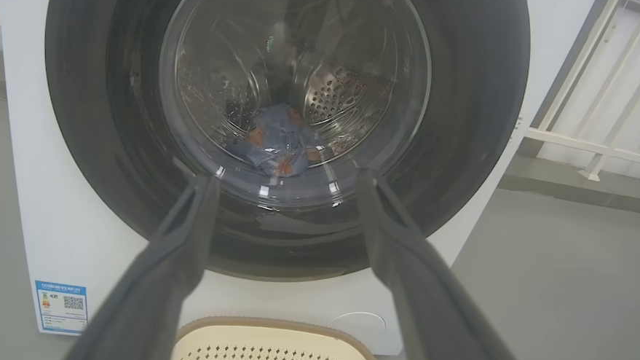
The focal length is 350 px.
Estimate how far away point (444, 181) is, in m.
0.42
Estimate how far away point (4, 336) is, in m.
0.52
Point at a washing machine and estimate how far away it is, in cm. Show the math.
Location: (288, 23)
Edge pixels: (9, 108), (537, 108)
Span in pixels = 537 - 9 = 528 px
True span ≈ 60.5 cm
Distance from the camera = focal length × true span / span in pixels = 350 × 60.5 / 528 = 40.1 cm
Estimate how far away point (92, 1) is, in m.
0.30
